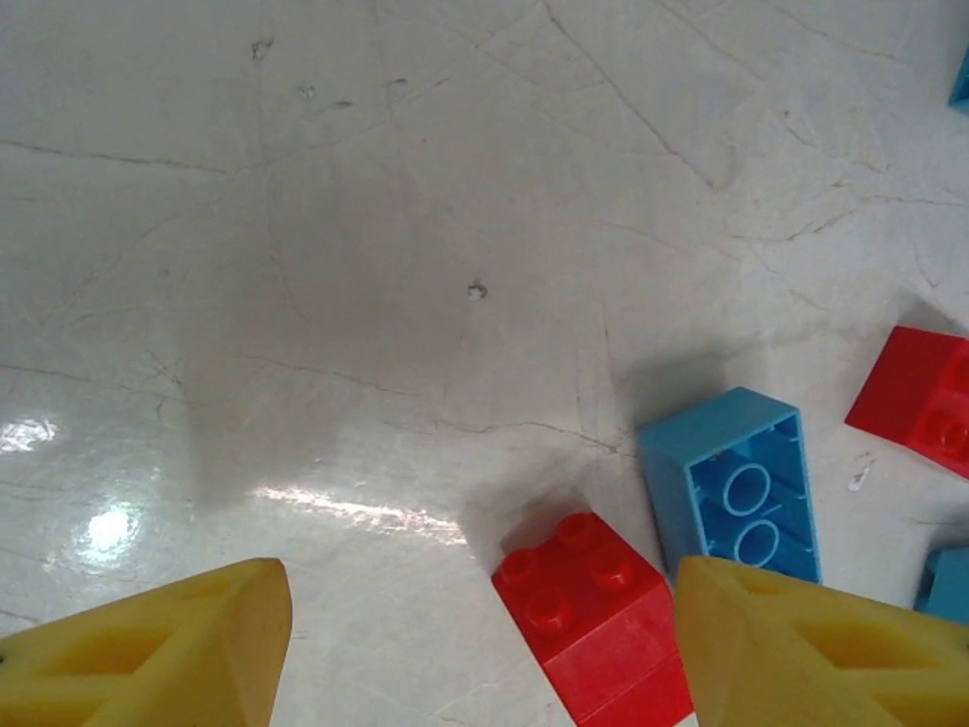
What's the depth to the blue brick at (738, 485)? roughly 0.142 meters
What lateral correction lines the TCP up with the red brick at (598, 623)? right: 0.024 meters
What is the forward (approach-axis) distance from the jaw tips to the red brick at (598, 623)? roughly 0.018 meters
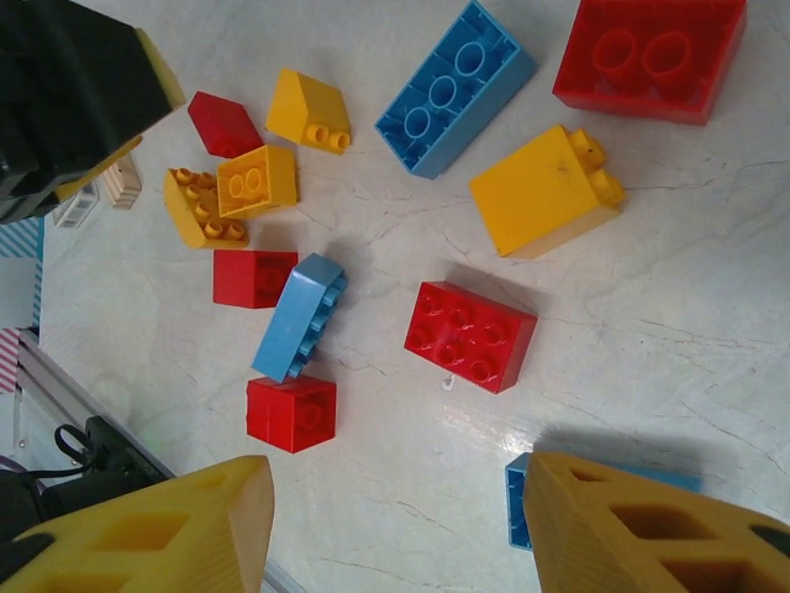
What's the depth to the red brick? roughly 0.199 meters
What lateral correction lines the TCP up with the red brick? right: 0.031 meters
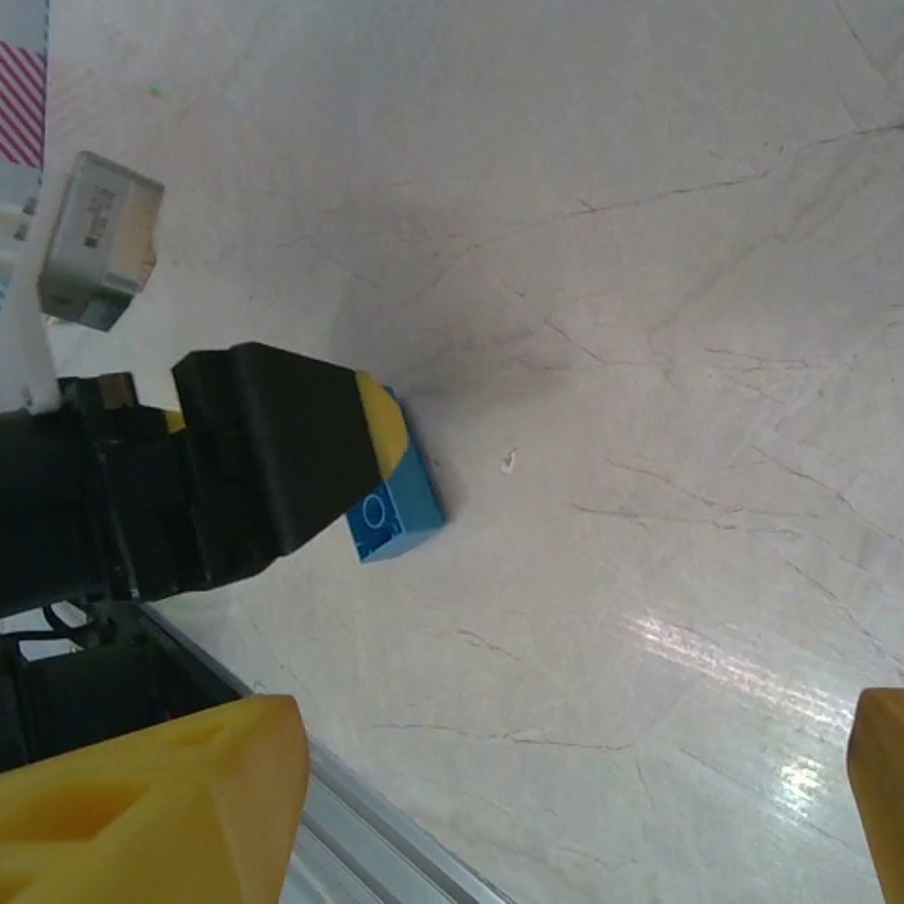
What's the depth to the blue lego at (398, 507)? roughly 0.277 meters
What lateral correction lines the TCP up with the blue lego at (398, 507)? left: 0.064 meters
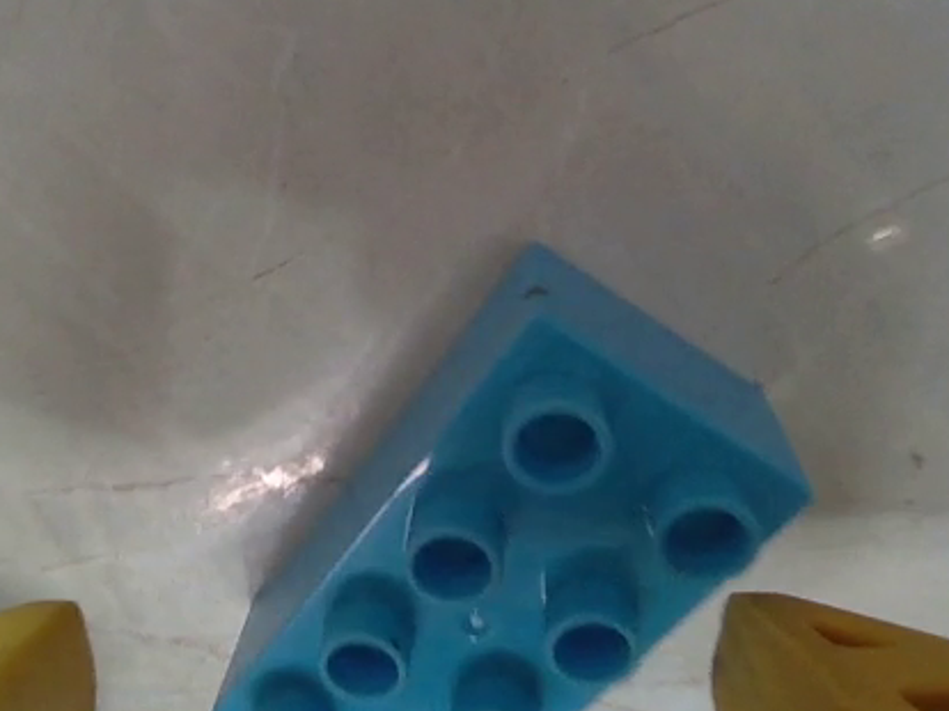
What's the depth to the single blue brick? roughly 0.088 meters
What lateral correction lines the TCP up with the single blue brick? right: 0.011 meters
